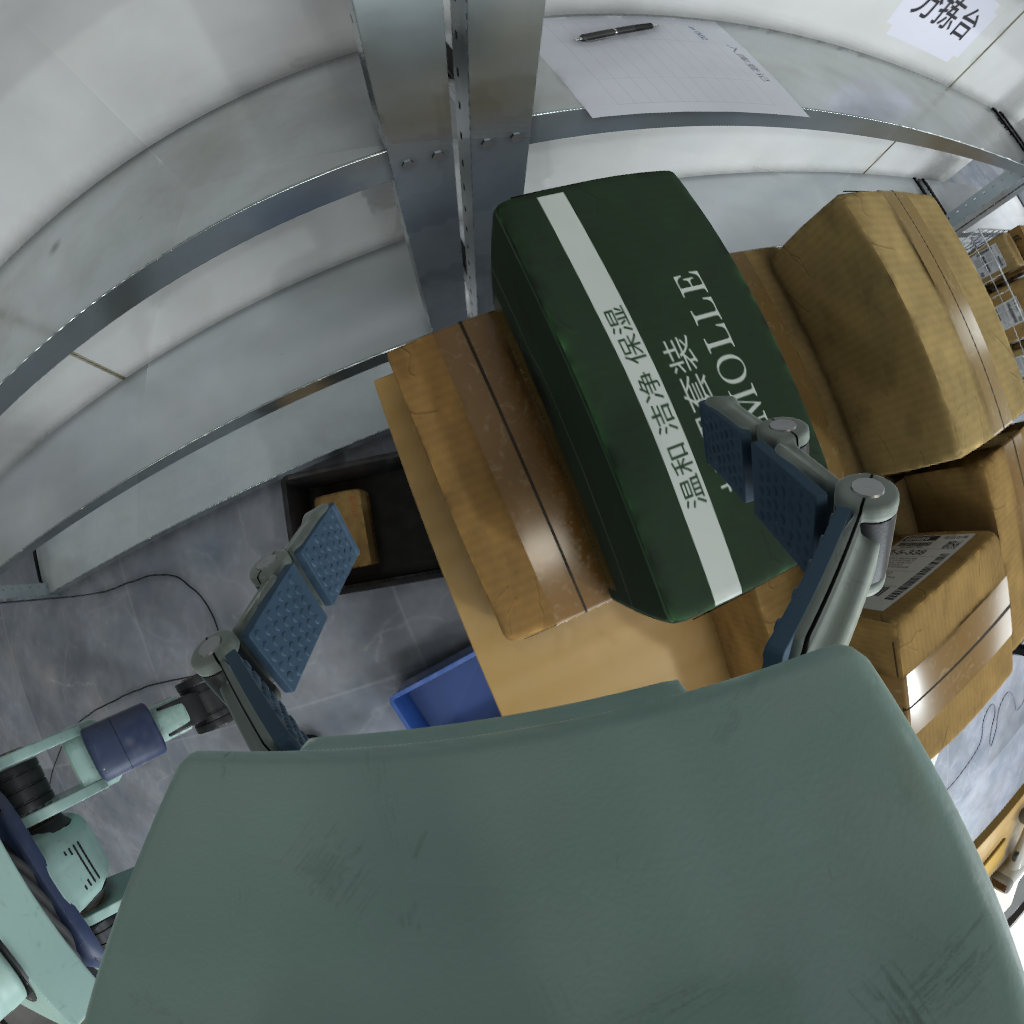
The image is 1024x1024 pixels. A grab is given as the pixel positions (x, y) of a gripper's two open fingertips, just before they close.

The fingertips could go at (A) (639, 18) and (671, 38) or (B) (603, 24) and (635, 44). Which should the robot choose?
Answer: B

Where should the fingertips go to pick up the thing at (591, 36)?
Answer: [[602, 25], [630, 44]]

